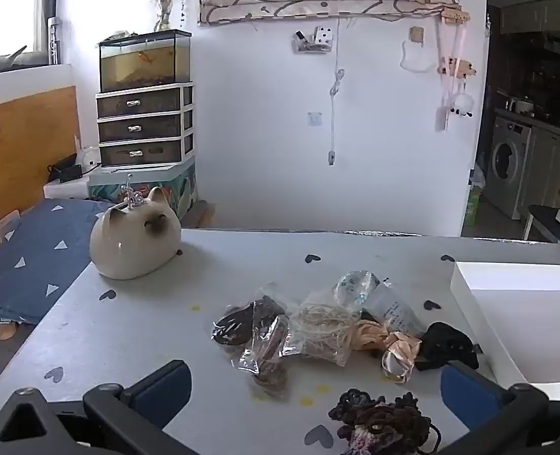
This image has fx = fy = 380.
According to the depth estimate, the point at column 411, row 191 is 1.5 m from the camera.
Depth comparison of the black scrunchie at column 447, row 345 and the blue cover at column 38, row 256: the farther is the blue cover.
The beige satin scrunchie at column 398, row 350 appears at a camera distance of 0.4 m.
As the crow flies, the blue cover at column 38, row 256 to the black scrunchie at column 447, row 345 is 1.0 m.
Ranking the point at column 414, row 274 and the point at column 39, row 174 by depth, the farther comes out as the point at column 39, row 174.
